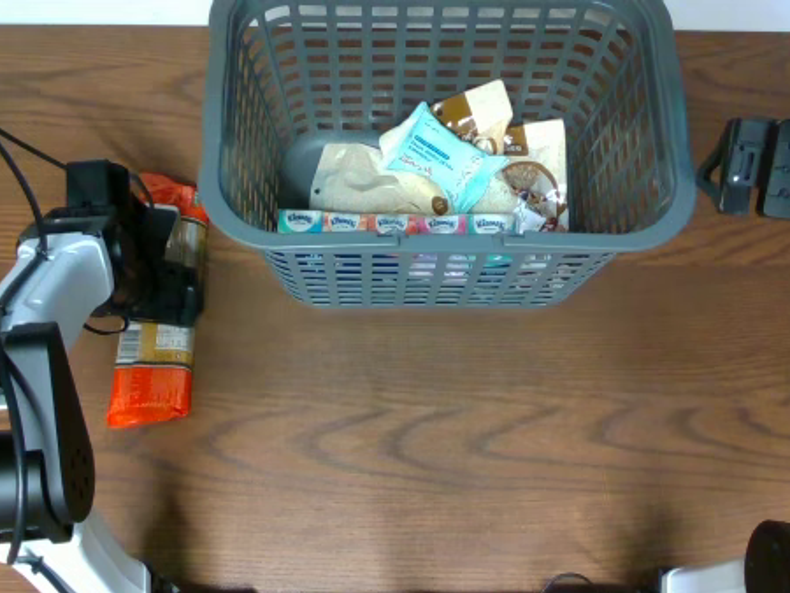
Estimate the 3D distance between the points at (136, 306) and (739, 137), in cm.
57.3
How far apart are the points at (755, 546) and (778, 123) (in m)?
0.276
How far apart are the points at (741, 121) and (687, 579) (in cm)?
36.3
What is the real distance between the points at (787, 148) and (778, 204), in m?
0.037
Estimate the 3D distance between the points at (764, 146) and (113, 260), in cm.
51.1
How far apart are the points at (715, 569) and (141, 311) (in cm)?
59.0
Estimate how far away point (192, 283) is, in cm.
87.1
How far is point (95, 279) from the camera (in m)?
0.634
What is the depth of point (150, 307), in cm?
84.2
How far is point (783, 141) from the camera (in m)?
0.533
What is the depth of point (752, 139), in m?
0.554
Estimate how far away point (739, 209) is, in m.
0.567
